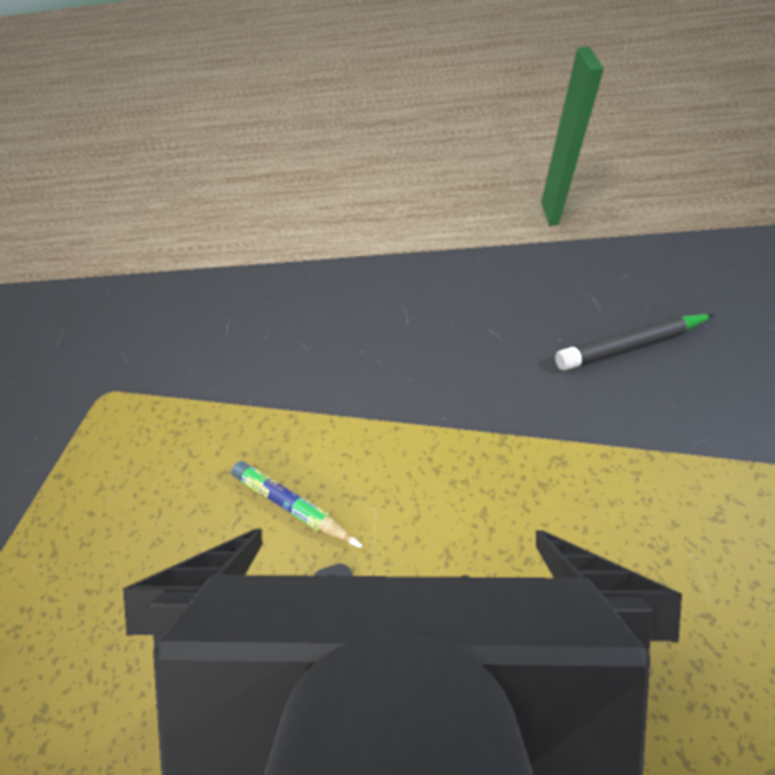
Say how the jaws should travel, in their own frame, to arrive at the marker at (627, 341). In m, please. Round it.
=> right 0.17, up 0.07, forward 0.17
Find the gripper displacement, left-right and up-down in the camera view, that aligns it with point (50, 356). In m, please. Round it.
=> left 0.31, up 0.06
Does aligning the hand with the marker at (289, 501) involve moving right? (yes/no)
=> no
left or right of the jaws: point (256, 456)
=> left
Lining up with point (540, 411) — what's the left/right and up/down move for the gripper, in m? Round it.
=> right 0.10, up 0.02
Range to the marker at (289, 501), in m? Round it. Digits only.
=> 0.27
If the gripper moves 0.11 m in the direction it points, is it still short of point (540, 411), or not? (yes/no)
=> yes
